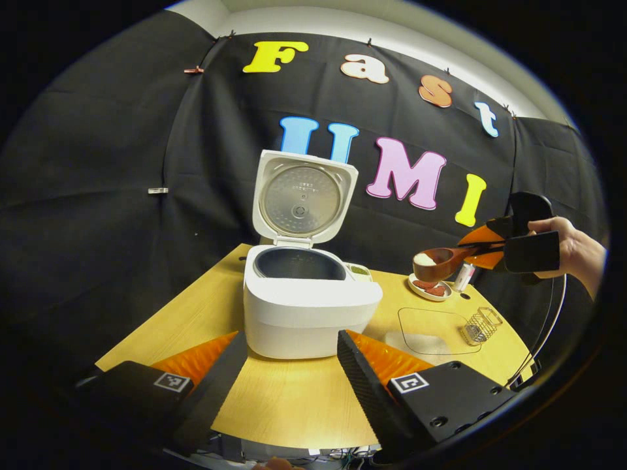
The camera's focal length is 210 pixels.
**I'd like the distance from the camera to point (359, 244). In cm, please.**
~91.0cm.

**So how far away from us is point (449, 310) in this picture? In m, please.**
~0.611m.

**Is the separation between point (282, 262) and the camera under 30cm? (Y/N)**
N.

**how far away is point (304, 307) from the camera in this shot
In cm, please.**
~26.7cm.

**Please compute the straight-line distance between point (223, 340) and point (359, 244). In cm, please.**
~83.9cm.

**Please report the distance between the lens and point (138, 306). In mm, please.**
~658mm.

